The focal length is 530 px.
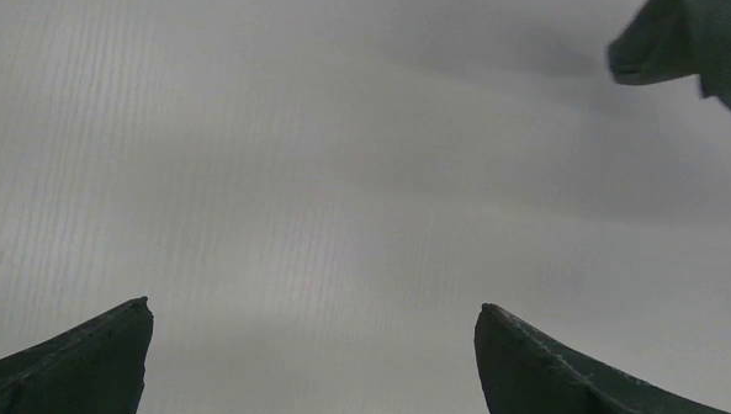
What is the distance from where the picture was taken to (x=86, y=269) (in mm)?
255

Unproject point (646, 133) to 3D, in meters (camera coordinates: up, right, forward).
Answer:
(0.053, 0.201, 0.392)

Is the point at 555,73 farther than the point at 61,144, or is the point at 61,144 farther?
the point at 555,73

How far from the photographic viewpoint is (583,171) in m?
0.37

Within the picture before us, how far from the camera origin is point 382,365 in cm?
30.0

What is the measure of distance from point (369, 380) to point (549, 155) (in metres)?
0.19

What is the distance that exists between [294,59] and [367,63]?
0.05 meters

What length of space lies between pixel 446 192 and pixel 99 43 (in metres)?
0.21

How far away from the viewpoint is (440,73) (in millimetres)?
341

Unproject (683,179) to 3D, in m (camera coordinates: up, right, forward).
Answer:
(0.020, 0.231, 0.397)

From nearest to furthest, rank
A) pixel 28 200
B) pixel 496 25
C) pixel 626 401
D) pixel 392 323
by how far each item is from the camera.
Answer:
1. pixel 626 401
2. pixel 28 200
3. pixel 392 323
4. pixel 496 25

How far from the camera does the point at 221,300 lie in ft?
0.90

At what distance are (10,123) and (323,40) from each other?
173 millimetres

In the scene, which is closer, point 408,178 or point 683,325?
point 408,178

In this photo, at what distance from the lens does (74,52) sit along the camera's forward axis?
268 mm

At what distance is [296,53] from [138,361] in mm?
219

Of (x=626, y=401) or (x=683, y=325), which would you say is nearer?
(x=626, y=401)

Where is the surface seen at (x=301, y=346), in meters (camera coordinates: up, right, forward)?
(-0.076, -0.036, 0.286)

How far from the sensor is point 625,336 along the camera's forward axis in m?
0.36

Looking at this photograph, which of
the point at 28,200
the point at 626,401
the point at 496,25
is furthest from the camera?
the point at 496,25

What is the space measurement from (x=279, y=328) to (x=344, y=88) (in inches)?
5.68

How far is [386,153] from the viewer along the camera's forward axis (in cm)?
32.0

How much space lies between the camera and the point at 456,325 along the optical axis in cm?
31.9
